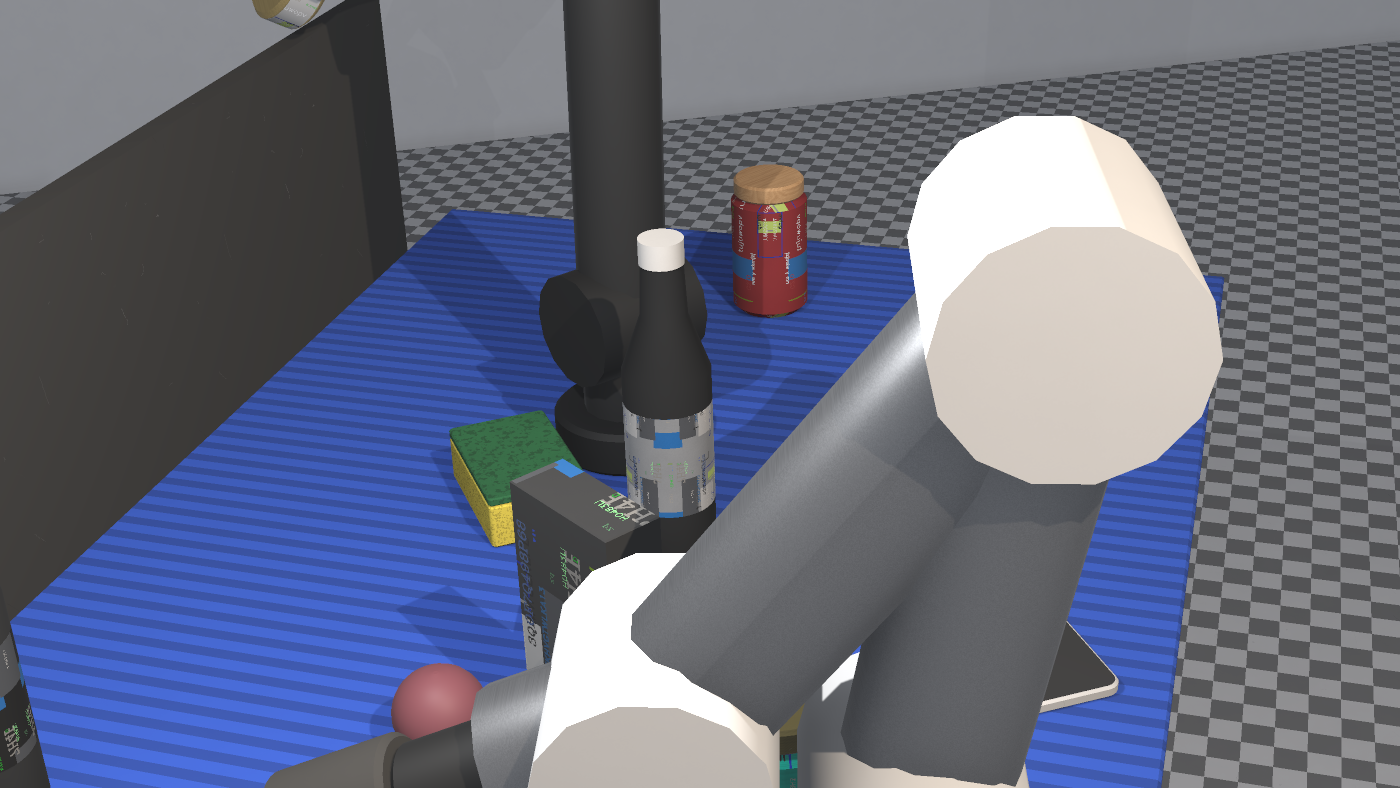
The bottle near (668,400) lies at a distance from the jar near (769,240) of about 0.40 m.
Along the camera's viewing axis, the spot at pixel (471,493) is 1.34 m out.
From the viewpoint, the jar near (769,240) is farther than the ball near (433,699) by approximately 0.51 m.
